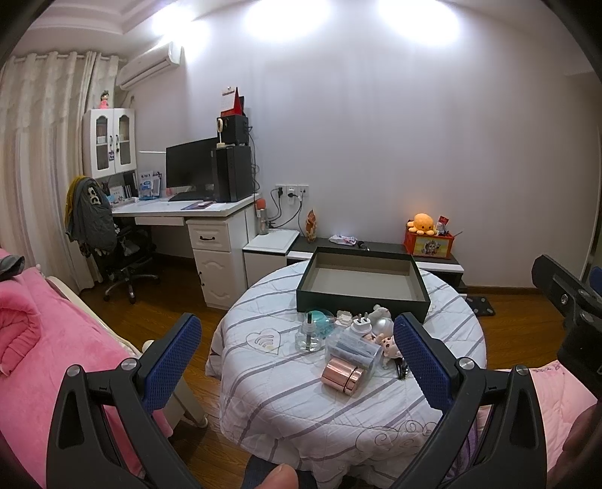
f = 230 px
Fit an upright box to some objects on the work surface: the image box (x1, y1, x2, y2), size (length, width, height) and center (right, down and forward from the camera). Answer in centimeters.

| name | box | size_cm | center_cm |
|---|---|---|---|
| rose gold metallic cup | [321, 357, 364, 396] | [5.3, 3.4, 3.8] | [6.1, 19.7, 29.6] |
| clear plastic container | [295, 312, 323, 352] | [5.1, 3.5, 5.5] | [1.2, 15.2, 38.4] |

